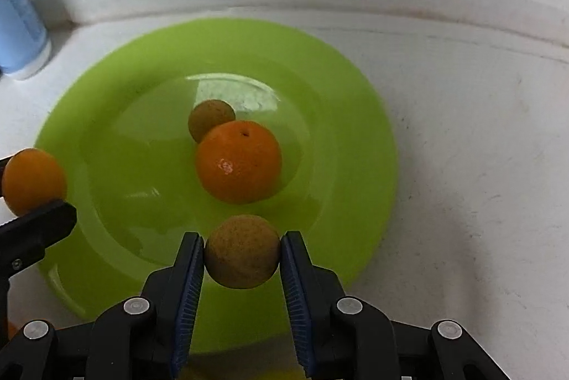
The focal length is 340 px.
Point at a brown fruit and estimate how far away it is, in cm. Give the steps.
Pixel: (243, 252)
Opposite edges: (242, 214), (242, 289)
Size in pixels = 289 - 214 = 75 px
Actual size ~ 2.6 cm
Distance = focal length * actual size / size in pixels = 340 * 2.6 / 75 = 11.8 cm
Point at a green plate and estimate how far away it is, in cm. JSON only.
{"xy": [353, 123], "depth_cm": 18.4}
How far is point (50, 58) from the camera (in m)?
0.29
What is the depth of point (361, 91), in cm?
19.3
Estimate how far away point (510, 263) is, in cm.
14.1
